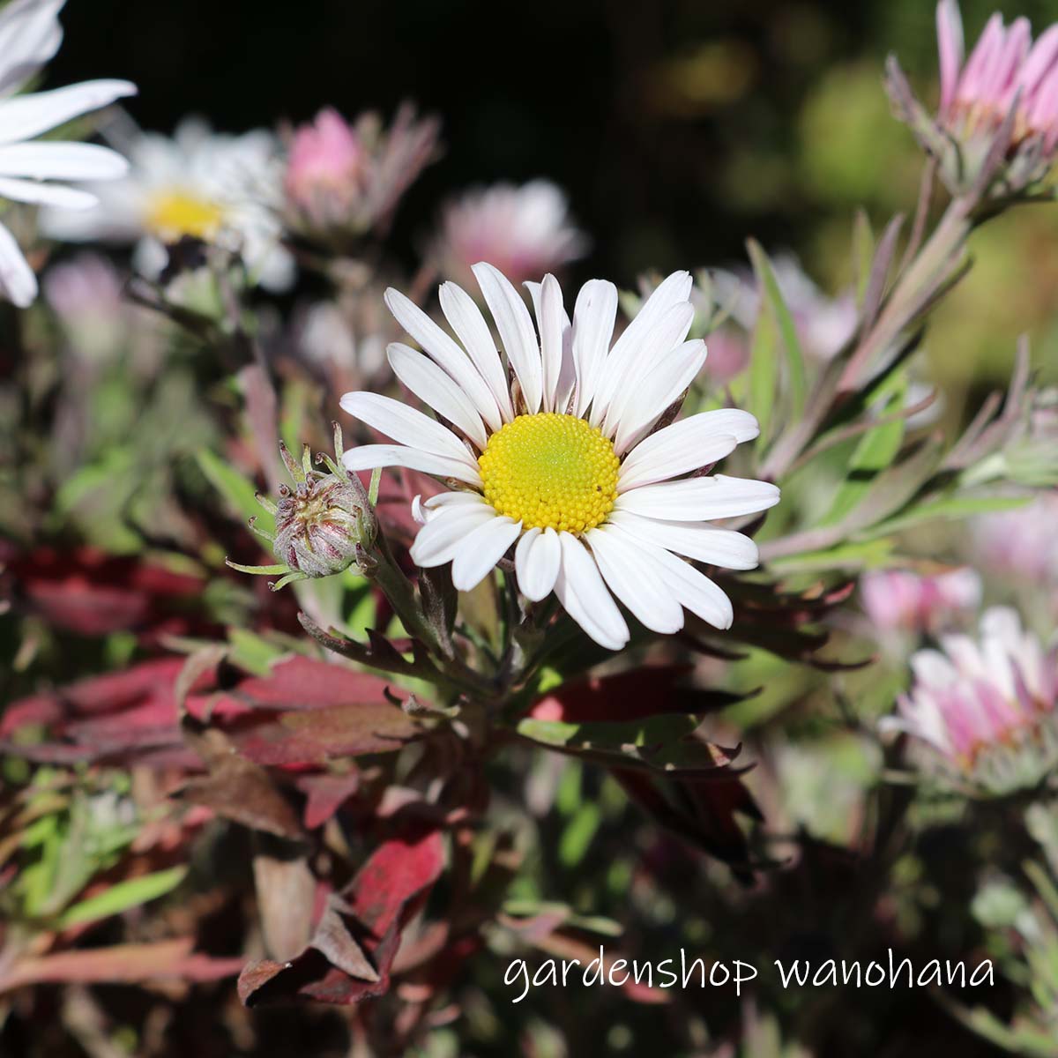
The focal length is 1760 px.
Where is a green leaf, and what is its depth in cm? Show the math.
Location: (630, 742)
Edges: (517, 728), (726, 751)
Span in pixels = √((726 - 517)² + (751 - 728)²) = 210 px
Physical span ≈ 2.3 cm
Depth = focal length · physical span / span in pixels = 1760 · 2.3 / 210 = 19.3 cm
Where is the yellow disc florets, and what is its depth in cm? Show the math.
Location: (550, 472)
Edges: (480, 456), (615, 488)
Span in pixels = √((615 - 480)² + (488 - 456)²) = 139 px
Physical span ≈ 1.5 cm
Depth = focal length · physical span / span in pixels = 1760 · 1.5 / 139 = 19.0 cm
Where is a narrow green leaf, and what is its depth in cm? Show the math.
Location: (784, 328)
Edges: (755, 239), (800, 414)
Span in pixels = √((800 - 755)² + (414 - 239)²) = 181 px
Physical span ≈ 2.3 cm
Depth = focal length · physical span / span in pixels = 1760 · 2.3 / 181 = 22.4 cm
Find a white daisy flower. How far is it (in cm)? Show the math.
Location: (567, 450)
Edges: (386, 301), (751, 568)
Span in pixels = √((751 - 386)² + (568 - 301)²) = 452 px
Physical span ≈ 4.7 cm
Depth = focal length · physical span / span in pixels = 1760 · 4.7 / 452 = 18.3 cm
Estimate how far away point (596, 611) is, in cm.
17.0
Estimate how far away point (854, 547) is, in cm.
21.8
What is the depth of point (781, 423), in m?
0.225
